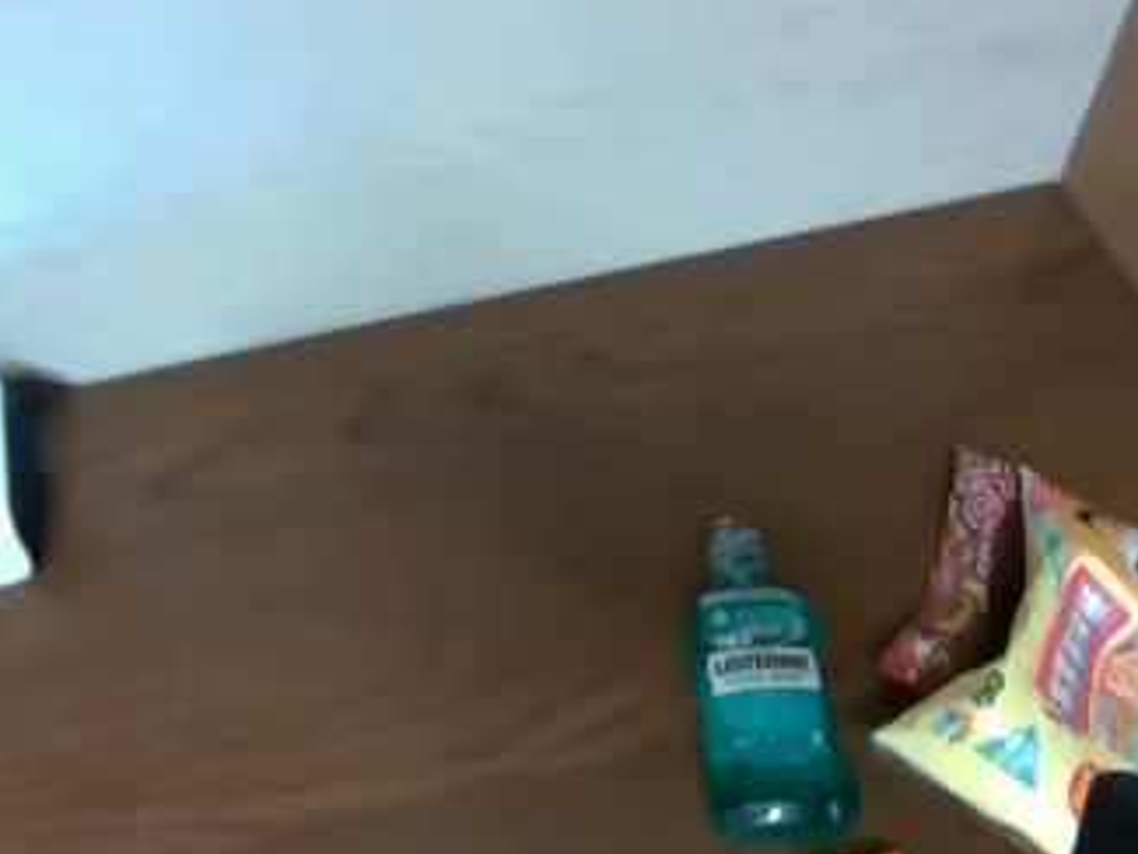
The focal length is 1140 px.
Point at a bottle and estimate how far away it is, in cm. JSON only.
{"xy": [779, 778], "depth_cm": 57.8}
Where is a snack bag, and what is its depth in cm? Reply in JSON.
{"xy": [1052, 715], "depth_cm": 56.0}
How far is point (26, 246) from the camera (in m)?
0.711
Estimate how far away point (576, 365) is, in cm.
78.9
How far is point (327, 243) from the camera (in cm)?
75.8
